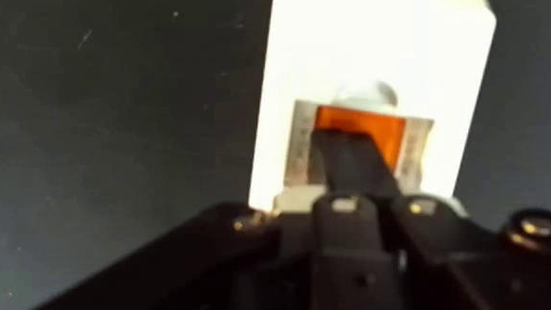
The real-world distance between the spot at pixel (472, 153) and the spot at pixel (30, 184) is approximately 5.6 in.
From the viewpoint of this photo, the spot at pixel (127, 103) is 8.5 in away.
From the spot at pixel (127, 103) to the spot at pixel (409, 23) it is 3.7 in.
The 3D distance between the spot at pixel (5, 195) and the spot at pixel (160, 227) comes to 2.2 in.
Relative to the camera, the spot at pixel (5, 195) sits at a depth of 9.3 in.
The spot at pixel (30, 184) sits 9.2 in from the camera.
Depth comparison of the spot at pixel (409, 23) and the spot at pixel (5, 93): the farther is the spot at pixel (5, 93).
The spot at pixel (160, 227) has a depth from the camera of 9.3 in.
